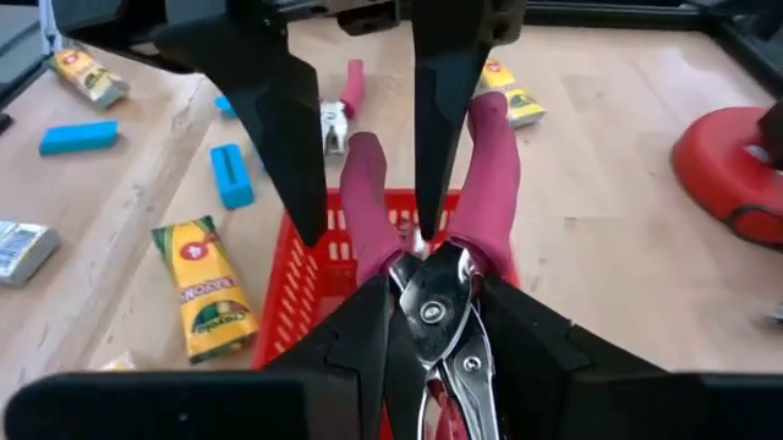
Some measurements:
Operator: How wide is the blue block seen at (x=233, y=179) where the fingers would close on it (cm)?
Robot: about 2.2 centimetres
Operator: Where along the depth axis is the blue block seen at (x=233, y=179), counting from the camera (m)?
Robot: about 0.284 metres
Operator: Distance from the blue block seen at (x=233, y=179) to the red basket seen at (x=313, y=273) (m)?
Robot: about 0.109 metres
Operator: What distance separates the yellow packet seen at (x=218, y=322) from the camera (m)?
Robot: about 0.203 metres
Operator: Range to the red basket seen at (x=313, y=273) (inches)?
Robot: about 8.9 inches
